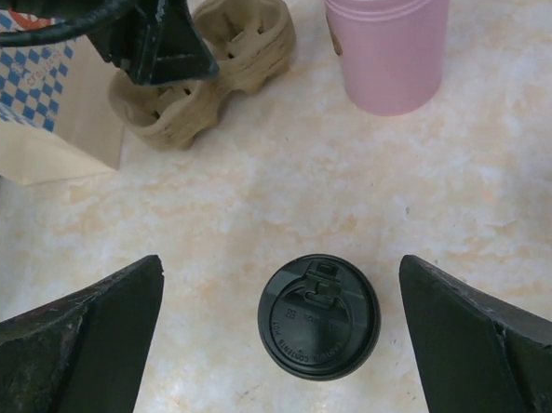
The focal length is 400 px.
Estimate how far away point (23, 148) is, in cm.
48.5
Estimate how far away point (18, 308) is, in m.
0.477
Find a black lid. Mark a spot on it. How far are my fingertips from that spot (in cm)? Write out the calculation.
Where the fingertips would meet: at (280, 264), depth ≈ 14.9 cm
Black lid: at (319, 303), depth ≈ 28.7 cm
Forward = object depth − fingertip depth = 28.7 − 14.9 = 13.8 cm
Right of the fingertips ≈ 2.4 cm
Down from the fingertips ≈ 4.7 cm
Straight-line distance = √(forward² + right² + down²) = √(13.8² + 2.4² + 4.7²) = 14.8 cm
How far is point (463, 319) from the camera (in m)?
0.096
